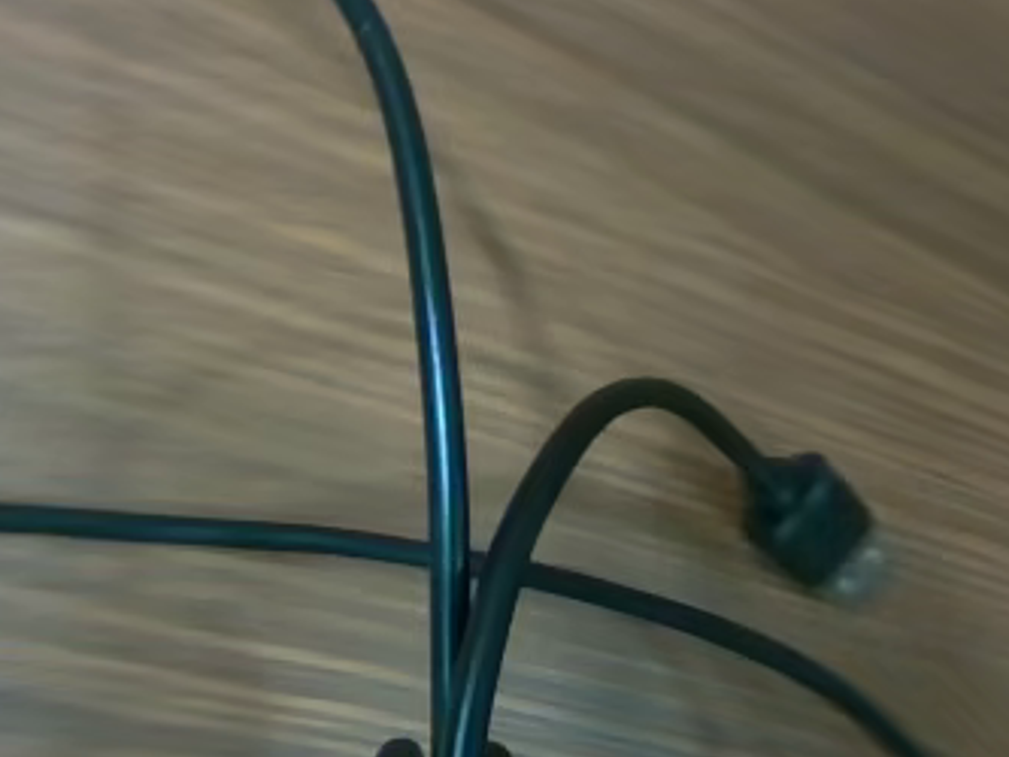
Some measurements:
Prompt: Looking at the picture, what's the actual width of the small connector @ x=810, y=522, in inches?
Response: 0.7 inches

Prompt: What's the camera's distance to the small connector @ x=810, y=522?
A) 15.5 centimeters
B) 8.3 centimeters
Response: A)

